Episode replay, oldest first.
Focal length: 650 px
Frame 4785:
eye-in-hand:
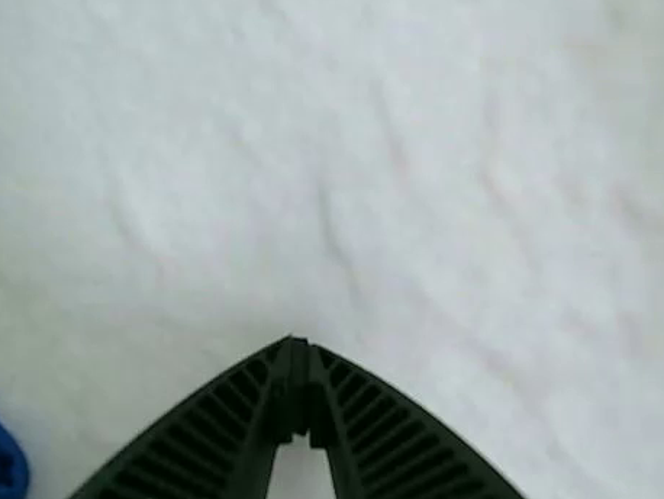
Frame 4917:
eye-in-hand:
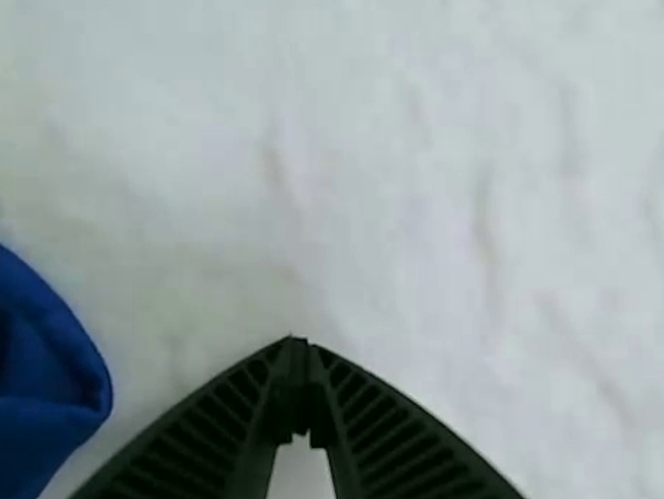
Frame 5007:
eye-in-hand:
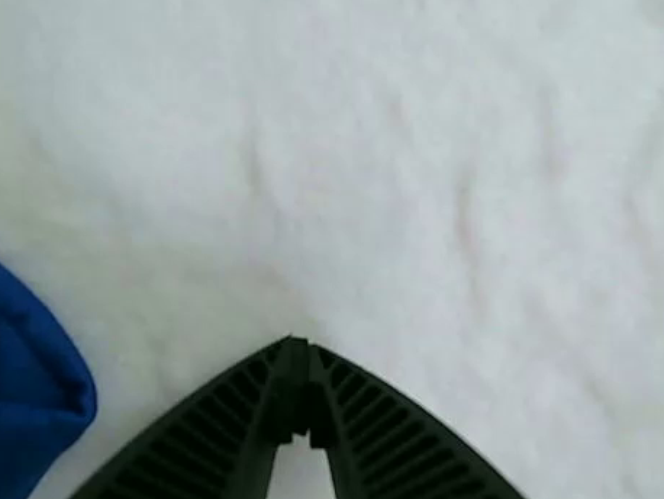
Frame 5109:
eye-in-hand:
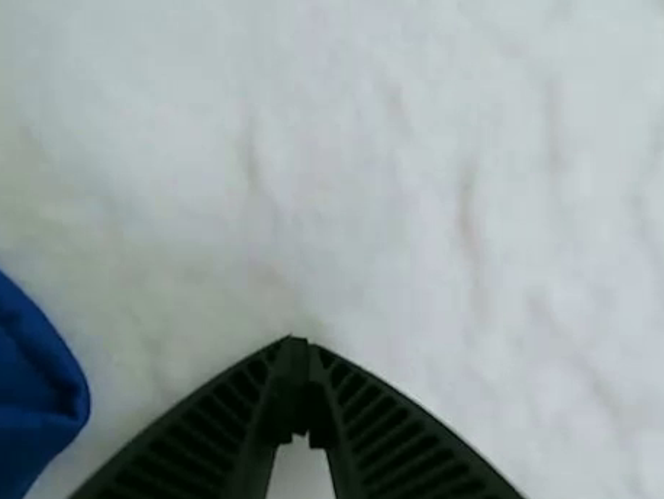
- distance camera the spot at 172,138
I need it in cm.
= 12.0
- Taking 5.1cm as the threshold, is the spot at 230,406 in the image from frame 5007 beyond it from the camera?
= yes
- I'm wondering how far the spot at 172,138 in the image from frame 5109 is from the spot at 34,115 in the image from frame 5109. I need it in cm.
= 2.5
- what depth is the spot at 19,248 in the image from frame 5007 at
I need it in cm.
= 12.2
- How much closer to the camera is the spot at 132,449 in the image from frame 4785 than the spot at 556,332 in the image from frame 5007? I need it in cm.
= 2.7
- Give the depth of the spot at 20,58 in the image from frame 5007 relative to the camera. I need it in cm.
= 11.9
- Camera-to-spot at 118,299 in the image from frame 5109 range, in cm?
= 12.4
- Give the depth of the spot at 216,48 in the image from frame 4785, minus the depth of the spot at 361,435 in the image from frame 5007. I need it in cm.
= 2.4
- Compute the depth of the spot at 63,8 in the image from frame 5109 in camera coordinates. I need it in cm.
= 11.9
